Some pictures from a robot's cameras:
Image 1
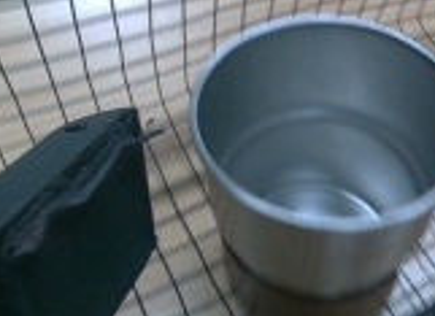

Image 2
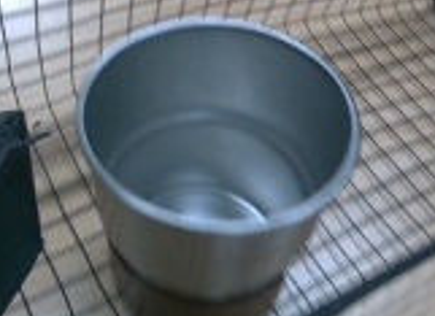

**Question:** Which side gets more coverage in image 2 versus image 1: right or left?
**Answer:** right

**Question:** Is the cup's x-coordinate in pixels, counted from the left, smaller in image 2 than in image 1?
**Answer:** yes

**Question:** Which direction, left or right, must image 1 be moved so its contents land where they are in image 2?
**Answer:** left

